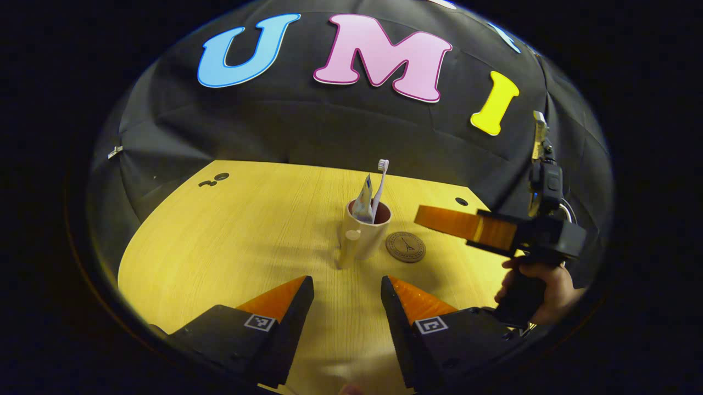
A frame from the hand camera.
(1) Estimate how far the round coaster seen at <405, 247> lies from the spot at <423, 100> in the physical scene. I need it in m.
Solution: approximately 0.448 metres
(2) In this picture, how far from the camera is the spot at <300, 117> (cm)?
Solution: approximately 43.9 centimetres
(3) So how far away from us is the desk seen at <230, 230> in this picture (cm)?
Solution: approximately 30.7 centimetres
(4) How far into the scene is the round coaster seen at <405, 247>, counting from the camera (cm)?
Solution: approximately 35.1 centimetres
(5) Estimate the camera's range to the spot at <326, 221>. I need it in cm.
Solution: approximately 38.6 centimetres
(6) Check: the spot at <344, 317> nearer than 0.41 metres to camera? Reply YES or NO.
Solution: YES
